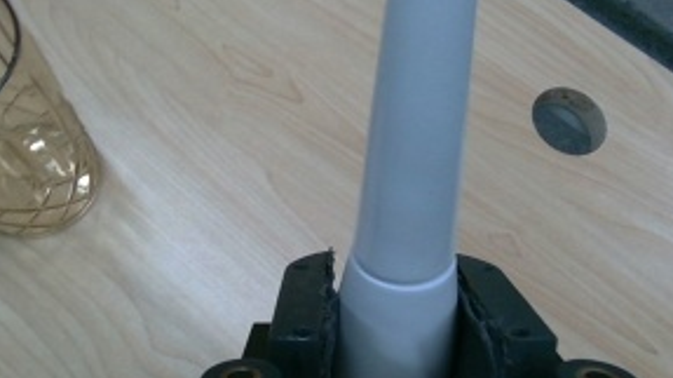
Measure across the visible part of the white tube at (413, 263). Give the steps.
Actual size ≈ 1.7 cm
Edge pixels: (350, 259), (453, 266)
Size in the image = √((453 - 350)² + (266 - 259)²) = 103 px
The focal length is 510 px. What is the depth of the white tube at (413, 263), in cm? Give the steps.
Depth = focal length · actual size / size in the image = 510 · 1.7 / 103 = 8.4 cm
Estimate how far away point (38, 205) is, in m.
0.235
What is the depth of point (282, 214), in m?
0.279
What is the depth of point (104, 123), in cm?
28.5
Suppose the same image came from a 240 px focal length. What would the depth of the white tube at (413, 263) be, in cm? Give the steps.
Depth = focal length · actual size / size in the image = 240 · 1.7 / 103 = 4.0 cm
